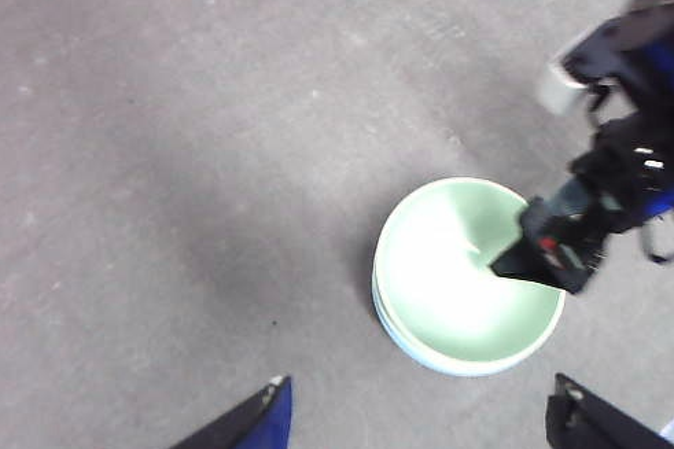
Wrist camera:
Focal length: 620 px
[request] Horizontal alignment with the stacked bowls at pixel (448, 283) requires moving which way, left or right?
a) left
b) right
[reply] b
[request] Range to the stacked bowls?
a) 20 inches
b) 9 inches
[reply] a
